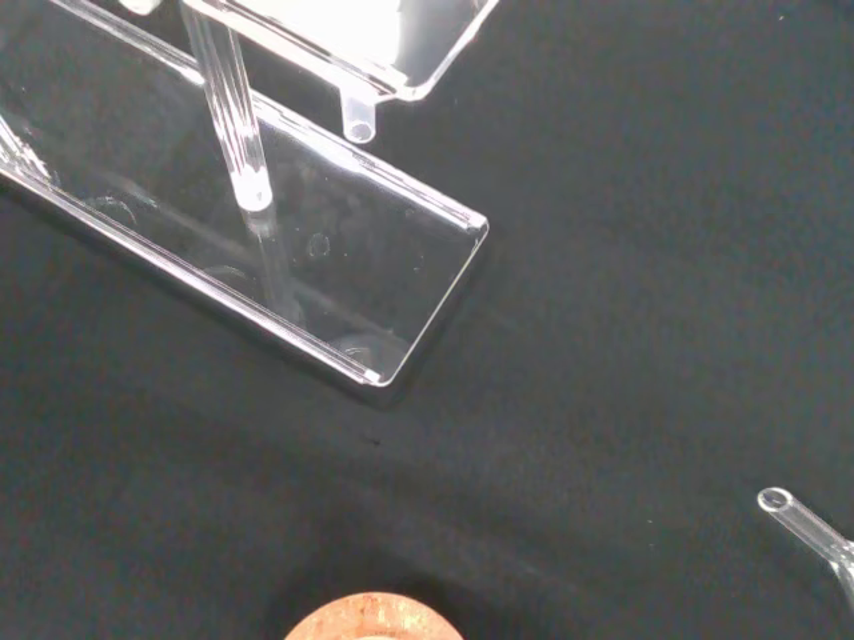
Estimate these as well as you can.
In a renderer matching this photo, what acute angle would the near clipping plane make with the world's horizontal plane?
22°
